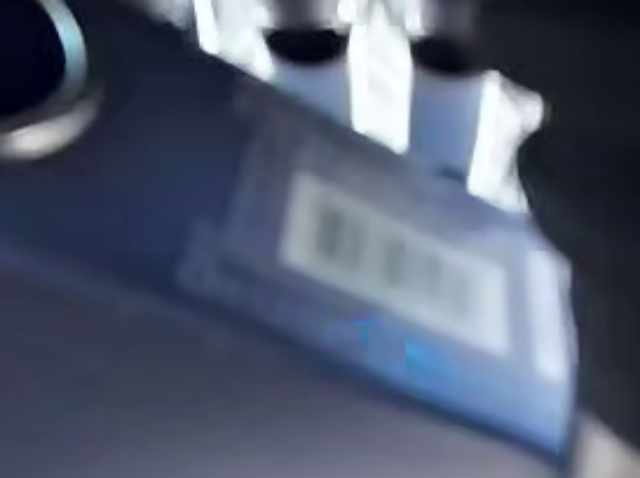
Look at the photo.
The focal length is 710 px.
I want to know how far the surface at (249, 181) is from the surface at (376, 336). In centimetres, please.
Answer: Roughly 2.2 centimetres.
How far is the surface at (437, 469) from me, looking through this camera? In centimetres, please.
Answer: Roughly 8.5 centimetres.
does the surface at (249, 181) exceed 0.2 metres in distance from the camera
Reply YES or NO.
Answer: NO.
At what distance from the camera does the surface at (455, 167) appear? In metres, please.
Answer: Roughly 0.137 metres.
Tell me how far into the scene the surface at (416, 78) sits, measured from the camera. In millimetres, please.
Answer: Roughly 145 millimetres.
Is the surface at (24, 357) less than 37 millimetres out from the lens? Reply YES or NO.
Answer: NO.
